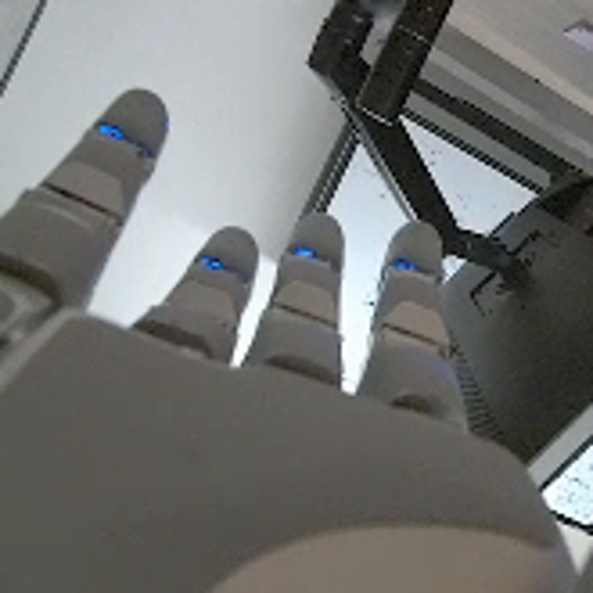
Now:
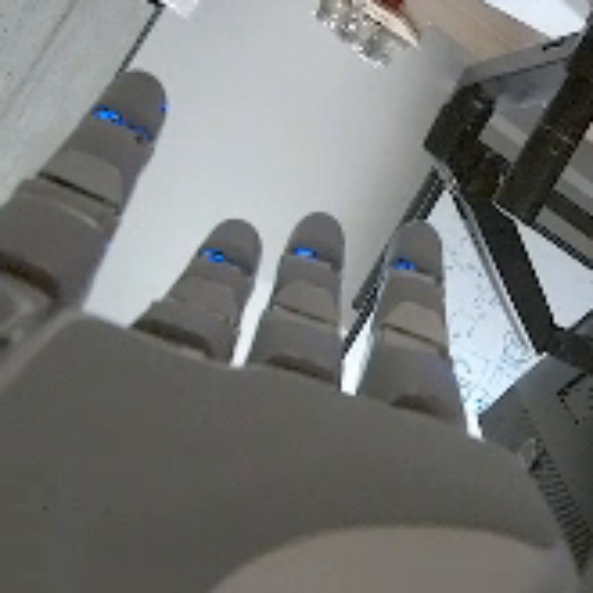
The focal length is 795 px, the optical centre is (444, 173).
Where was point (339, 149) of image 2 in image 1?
[262, 94]
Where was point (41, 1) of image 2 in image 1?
out of view
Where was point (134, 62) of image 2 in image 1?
[44, 18]
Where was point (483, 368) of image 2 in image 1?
hidden
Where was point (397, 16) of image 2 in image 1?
out of view
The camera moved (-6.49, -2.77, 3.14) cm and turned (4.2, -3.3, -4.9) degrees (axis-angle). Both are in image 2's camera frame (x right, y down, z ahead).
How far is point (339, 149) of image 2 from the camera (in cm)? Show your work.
Match in image 1: (262, 94)
Lens distortion: small, but non-square pixels can throw off triangulation
Estimated depth ≈ 214.6 cm
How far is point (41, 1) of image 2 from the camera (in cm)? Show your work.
Match in image 1: out of view, so can't triangulate
Estimated depth ≈ 117.0 cm
